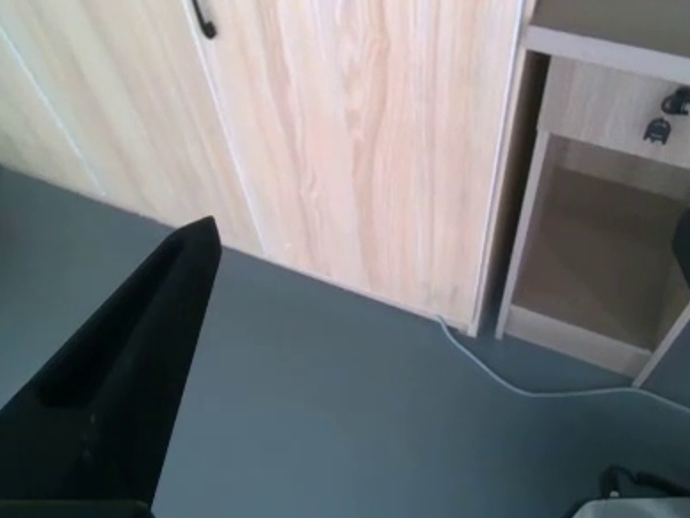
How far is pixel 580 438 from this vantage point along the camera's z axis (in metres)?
1.061

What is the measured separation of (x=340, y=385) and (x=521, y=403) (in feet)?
1.174

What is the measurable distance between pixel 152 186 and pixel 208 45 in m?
0.490

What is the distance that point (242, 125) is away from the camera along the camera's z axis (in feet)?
3.138

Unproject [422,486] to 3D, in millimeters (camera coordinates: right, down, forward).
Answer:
(139, 408, 1037)

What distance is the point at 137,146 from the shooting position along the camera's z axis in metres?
1.160

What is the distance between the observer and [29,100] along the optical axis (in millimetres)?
1219

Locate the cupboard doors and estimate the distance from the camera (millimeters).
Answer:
(353, 88), 788 millimeters

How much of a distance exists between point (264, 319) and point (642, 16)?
3.058 feet

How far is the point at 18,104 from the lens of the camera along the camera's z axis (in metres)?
1.252

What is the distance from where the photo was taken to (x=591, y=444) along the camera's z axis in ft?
3.459

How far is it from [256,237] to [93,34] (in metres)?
0.468

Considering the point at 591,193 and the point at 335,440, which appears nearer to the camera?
the point at 335,440

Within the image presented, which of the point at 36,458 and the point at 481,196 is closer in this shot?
the point at 36,458

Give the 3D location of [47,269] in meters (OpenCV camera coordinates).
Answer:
(-0.701, 0.027, 1.435)

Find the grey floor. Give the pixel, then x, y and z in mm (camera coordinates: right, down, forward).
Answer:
[319, 426], at (-48, 322, 1125)

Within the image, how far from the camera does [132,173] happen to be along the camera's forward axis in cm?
125.3

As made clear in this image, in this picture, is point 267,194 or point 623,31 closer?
point 623,31

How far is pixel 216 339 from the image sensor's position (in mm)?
1266
